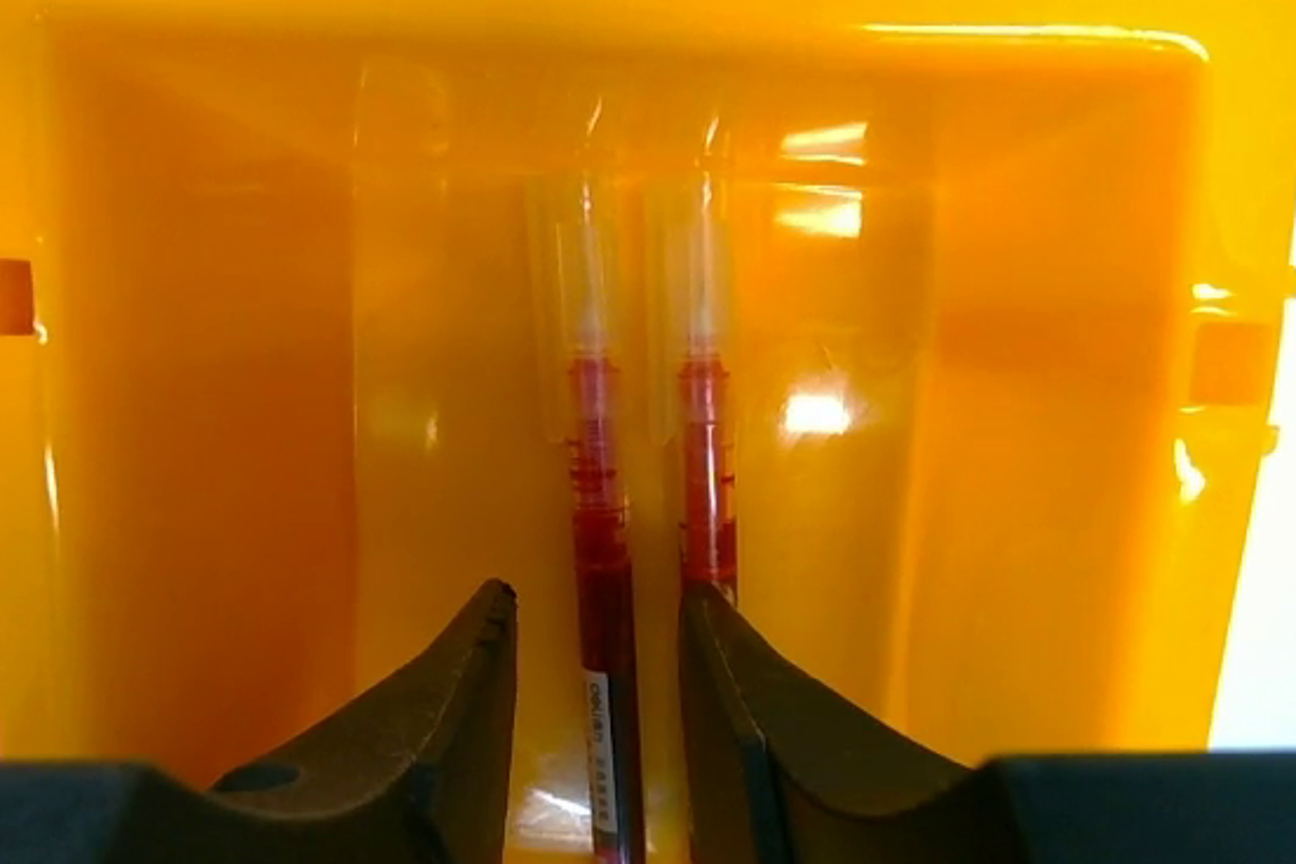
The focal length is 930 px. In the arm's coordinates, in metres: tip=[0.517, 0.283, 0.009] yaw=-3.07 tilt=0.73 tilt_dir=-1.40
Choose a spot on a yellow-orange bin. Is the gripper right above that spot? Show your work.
Yellow-orange bin: pixel (252, 137)
Where the gripper would land: (601, 596)
Offset right in the picture ≈ -0.037 m
Offset up in the picture ≈ 0.067 m
Picture right, in the arm's axes = (cos(yaw), sin(yaw)) = (cos(-3.07), sin(-3.07)) = (-0.997, -0.072)
Picture up, in the arm's axes = (-sin(yaw), cos(yaw)) = (0.072, -0.997)
Move = offset right × picture right + offset up × picture up = -0.037 × (-0.997, -0.072) + 0.067 × (0.072, -0.997) = (0.042, -0.064) m
Goal = tip + move = (0.517, 0.283) + (0.042, -0.064) = (0.559, 0.219) m
Distance to move = √(0.042² + (-0.064)²) = 0.077 m
Lined up (within 0.02 m)? 0.077 ≥ 0.02, so no
